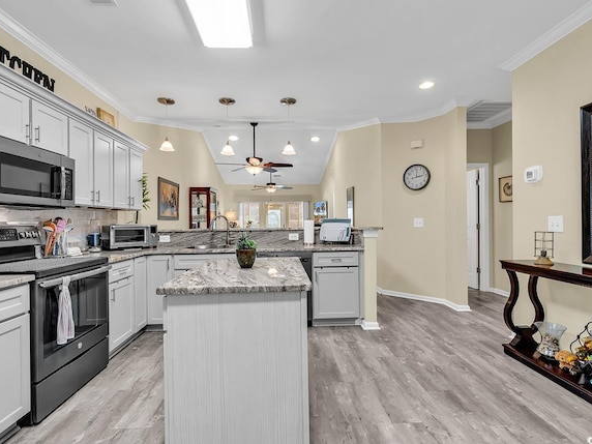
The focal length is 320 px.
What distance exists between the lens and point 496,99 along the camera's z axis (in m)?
4.10

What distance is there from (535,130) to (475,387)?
225 cm

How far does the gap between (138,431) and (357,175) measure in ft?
15.3

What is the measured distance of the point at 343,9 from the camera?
233cm

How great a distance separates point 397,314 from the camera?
3.95 m

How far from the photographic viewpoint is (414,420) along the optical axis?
1857 mm

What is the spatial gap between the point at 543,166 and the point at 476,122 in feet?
8.14

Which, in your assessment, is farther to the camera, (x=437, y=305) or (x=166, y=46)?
(x=437, y=305)

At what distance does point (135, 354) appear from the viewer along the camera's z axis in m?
2.75

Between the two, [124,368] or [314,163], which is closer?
[124,368]

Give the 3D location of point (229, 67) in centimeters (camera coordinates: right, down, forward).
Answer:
(-67, -155, 316)

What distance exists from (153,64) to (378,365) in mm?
3438

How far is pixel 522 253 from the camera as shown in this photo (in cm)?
307

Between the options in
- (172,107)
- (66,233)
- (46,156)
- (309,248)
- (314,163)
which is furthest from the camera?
(314,163)

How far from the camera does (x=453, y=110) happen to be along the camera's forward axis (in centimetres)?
422

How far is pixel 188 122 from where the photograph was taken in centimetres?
500

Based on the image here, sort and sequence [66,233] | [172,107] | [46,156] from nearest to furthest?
[46,156], [66,233], [172,107]

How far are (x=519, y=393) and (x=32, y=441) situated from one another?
293 cm

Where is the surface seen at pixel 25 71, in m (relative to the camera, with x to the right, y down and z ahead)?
(-2.21, -1.23, 2.52)

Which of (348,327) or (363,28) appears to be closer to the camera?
(363,28)

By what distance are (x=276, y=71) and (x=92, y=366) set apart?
309 cm

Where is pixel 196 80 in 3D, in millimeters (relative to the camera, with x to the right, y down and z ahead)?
(-1097, -1554, 3431)

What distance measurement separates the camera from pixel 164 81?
3.44 metres
